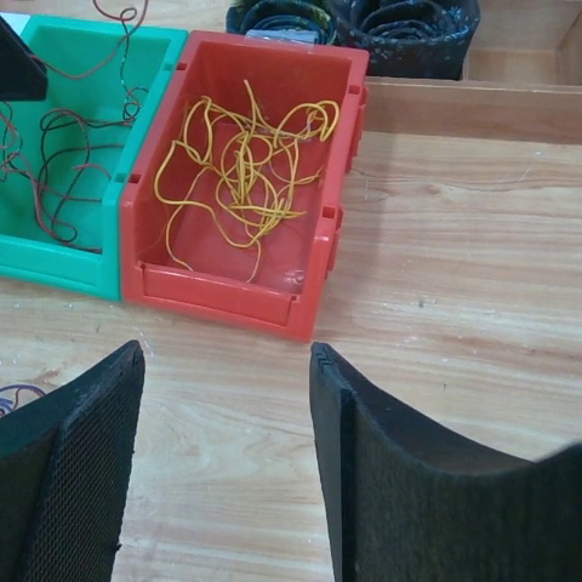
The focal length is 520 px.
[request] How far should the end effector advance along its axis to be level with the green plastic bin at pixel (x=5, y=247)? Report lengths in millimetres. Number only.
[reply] 153
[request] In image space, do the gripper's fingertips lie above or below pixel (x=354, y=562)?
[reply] above
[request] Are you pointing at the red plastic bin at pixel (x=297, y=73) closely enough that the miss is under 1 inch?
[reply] nope
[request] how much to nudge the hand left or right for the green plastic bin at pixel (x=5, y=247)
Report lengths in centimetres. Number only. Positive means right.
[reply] -15.1
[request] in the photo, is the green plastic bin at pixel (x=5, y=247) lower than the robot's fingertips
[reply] nope
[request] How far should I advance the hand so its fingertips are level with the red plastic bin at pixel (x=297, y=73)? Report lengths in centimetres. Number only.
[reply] 24.8
